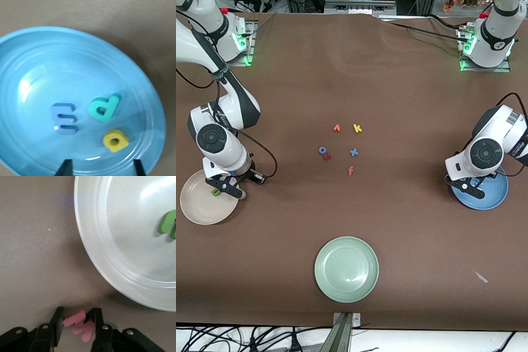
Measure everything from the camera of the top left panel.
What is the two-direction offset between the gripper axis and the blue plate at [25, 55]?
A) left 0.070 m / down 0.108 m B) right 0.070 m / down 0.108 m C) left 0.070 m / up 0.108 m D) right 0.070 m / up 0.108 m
C
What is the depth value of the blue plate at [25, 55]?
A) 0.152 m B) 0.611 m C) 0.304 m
A
